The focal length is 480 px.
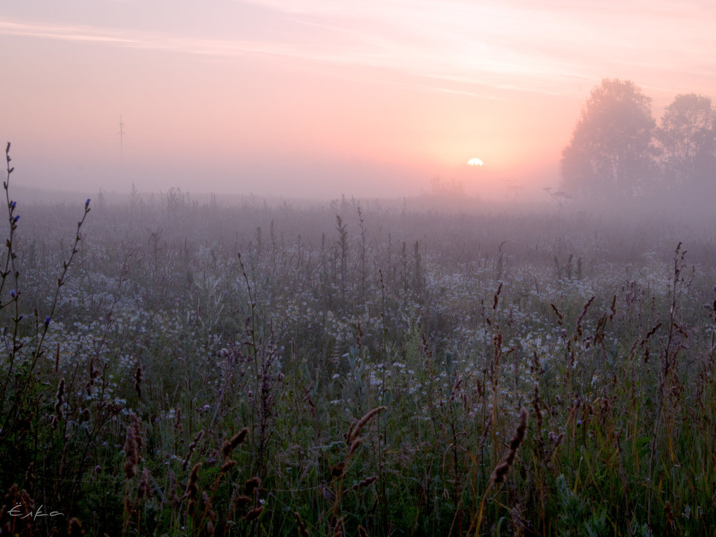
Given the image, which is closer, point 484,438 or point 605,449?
point 484,438

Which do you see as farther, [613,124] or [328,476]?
[613,124]

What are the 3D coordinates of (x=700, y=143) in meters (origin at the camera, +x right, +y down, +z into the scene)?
(25.12, -9.20, 34.80)

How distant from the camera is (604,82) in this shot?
36444 millimetres

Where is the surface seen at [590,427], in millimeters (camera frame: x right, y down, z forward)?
(1509, 1029, 3074)

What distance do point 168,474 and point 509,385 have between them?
256 centimetres

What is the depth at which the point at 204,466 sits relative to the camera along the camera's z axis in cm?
264

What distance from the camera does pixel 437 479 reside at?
2540 millimetres

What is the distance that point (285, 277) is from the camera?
25.4 ft

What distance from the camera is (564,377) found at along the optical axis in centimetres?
347

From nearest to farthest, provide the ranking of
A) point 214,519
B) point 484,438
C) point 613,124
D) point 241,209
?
1. point 214,519
2. point 484,438
3. point 241,209
4. point 613,124

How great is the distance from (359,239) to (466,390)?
10592mm

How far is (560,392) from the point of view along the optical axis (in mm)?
3697

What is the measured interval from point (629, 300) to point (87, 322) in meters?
5.26

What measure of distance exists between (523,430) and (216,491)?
1986 mm

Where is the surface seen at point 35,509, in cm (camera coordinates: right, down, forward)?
(-128, 96, 189)

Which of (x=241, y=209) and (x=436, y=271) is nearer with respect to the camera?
(x=436, y=271)

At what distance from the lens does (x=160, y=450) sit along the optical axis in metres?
2.57

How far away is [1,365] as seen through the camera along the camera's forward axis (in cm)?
352

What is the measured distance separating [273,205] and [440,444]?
86.4 ft

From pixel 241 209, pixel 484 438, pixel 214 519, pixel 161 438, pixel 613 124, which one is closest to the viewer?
pixel 214 519

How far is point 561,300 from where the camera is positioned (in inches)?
284

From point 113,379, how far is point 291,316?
216 centimetres
